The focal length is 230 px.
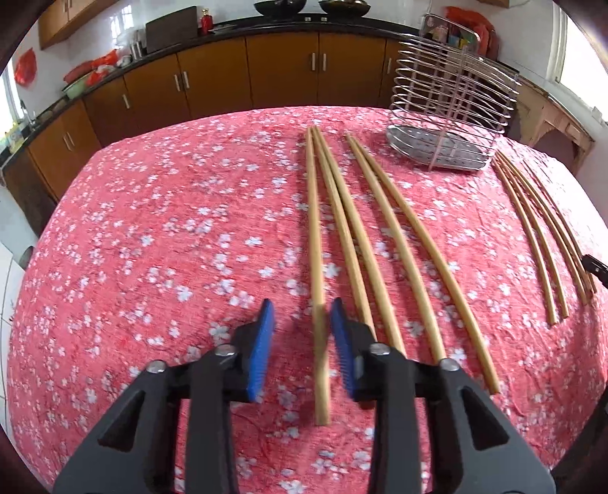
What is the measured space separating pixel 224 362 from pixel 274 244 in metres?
0.098

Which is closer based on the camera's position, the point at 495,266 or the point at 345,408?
the point at 345,408

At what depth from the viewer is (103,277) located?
0.137 m

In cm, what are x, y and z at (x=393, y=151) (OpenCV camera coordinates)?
(9.9, -10.5, 22.9)

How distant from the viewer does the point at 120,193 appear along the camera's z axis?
19.6 centimetres

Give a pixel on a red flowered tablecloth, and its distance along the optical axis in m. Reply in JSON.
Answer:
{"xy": [151, 246], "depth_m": 0.155}

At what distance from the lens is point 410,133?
0.229 m

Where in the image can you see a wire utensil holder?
(453,105)

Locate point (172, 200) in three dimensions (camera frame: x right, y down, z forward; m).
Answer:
(-0.118, -0.042, 0.185)

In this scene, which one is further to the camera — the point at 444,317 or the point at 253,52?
the point at 253,52

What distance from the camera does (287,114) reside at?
279 mm

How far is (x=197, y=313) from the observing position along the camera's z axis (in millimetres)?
126

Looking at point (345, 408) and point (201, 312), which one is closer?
point (345, 408)

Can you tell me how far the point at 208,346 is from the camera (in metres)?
0.115

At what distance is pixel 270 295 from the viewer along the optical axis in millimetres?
134

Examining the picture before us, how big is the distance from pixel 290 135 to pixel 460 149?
196mm

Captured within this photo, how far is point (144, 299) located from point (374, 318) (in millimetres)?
149

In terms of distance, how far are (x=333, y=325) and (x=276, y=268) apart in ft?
0.168

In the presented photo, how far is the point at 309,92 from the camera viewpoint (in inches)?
44.19
